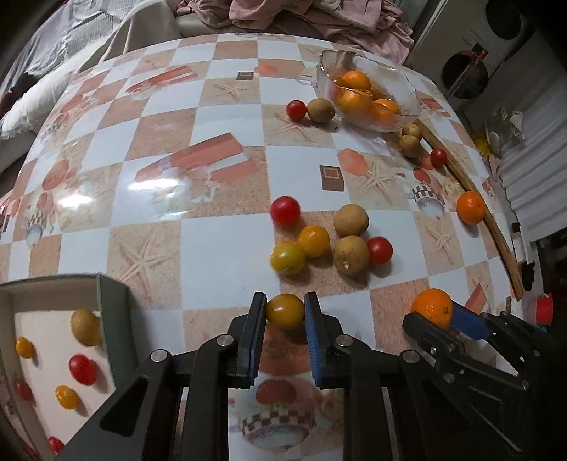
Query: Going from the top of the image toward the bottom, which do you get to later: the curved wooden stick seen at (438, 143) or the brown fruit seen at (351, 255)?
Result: the brown fruit
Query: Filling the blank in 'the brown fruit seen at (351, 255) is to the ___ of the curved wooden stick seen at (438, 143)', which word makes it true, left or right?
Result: left
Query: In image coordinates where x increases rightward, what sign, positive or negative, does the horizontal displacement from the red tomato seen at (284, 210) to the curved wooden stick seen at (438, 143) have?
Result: positive
